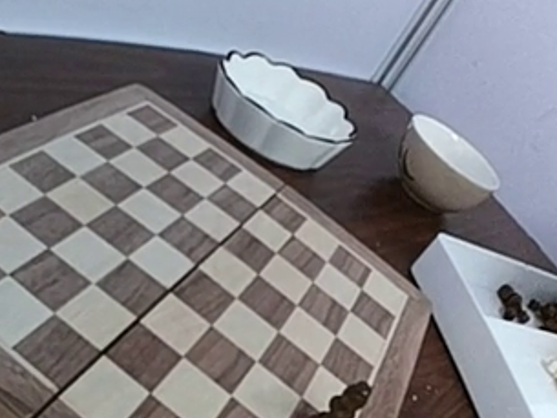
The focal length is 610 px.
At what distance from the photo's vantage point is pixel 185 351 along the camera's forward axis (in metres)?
0.288

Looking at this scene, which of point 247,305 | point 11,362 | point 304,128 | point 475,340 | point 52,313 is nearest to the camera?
point 11,362

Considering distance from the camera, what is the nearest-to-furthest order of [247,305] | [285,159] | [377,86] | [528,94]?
1. [247,305]
2. [285,159]
3. [528,94]
4. [377,86]

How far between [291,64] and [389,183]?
0.269 meters

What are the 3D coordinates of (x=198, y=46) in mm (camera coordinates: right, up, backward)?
(-90, 191, -703)

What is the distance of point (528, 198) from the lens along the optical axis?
84.5cm

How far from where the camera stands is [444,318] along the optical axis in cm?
47.2

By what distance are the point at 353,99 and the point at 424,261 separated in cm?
34.0

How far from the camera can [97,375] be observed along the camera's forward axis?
0.821 feet

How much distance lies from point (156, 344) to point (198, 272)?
0.063 m

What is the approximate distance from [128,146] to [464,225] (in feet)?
1.357

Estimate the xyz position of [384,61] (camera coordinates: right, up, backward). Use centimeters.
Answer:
(17.0, 23.5, -95.4)

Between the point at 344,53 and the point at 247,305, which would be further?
the point at 344,53

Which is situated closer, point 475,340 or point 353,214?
point 475,340

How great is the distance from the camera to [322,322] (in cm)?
36.2

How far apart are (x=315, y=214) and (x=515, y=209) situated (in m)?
0.516

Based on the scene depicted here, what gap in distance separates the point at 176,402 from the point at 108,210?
4.94 inches

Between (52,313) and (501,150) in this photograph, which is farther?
(501,150)

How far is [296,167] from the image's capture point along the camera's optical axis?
21.39 inches

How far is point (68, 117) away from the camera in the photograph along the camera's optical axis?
39.0cm

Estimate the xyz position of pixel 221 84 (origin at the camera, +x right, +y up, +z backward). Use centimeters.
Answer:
(-4.7, 10.8, -52.8)

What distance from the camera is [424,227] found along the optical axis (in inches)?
23.99

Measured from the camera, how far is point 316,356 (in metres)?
0.337
